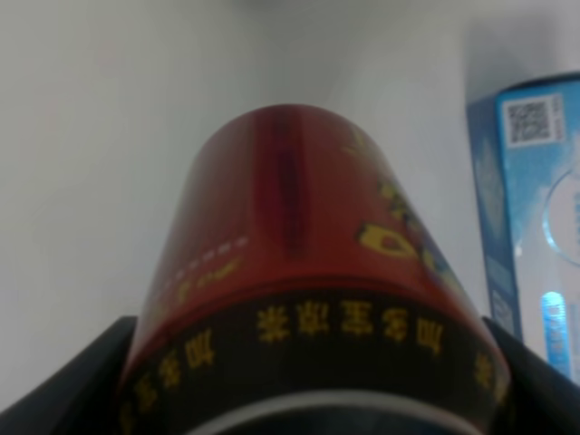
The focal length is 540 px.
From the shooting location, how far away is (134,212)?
263 mm

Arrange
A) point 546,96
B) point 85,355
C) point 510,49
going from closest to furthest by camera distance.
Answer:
point 85,355, point 546,96, point 510,49

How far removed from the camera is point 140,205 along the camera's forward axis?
10.32 inches

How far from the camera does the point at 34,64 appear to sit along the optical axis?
25.9cm

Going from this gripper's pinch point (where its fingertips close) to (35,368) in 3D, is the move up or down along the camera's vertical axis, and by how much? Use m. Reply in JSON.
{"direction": "down", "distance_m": 0.042}

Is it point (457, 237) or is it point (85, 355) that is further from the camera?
point (457, 237)

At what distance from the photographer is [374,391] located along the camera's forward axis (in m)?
0.08

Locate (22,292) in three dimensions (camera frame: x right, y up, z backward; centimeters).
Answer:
(-12.9, -3.5, -26.8)

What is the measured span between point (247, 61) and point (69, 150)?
0.10 m

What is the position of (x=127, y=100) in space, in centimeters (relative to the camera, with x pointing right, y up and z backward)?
(-7.6, 5.7, -25.8)

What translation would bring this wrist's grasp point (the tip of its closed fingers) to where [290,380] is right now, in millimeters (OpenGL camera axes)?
(-4, 9, 44)

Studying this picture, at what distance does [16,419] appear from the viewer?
0.08 metres

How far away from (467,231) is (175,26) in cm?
16.7

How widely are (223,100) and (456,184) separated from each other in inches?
4.58

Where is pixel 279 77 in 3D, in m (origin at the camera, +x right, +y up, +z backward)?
(-0.004, 0.067, -0.257)

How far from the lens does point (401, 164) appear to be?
0.840 feet

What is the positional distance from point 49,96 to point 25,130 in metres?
0.02

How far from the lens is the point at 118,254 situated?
26.5cm

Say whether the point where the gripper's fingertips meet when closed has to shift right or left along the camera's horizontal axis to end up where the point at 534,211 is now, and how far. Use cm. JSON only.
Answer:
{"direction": "right", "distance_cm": 8.9}

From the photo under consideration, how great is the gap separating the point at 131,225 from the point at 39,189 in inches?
1.85

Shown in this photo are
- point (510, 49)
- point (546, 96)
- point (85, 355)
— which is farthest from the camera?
point (510, 49)

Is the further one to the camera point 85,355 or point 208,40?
point 208,40

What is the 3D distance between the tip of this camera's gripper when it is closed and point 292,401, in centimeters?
4.5

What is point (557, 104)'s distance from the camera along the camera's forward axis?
0.677 ft

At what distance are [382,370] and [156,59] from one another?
217 mm

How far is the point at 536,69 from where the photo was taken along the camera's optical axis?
0.827 ft

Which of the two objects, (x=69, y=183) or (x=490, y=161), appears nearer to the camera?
(x=490, y=161)
